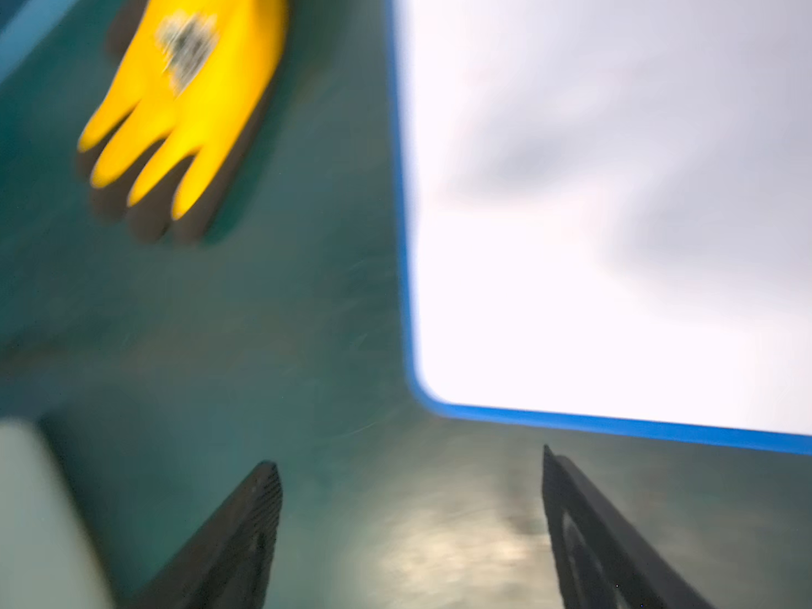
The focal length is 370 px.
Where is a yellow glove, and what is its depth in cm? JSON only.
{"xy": [168, 133], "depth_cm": 21.5}
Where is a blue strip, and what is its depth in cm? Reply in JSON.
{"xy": [698, 434], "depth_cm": 13.9}
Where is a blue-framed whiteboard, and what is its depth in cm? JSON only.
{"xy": [665, 133], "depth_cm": 14.1}
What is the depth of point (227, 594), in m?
0.07
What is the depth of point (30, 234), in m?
0.32
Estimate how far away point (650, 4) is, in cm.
14.3
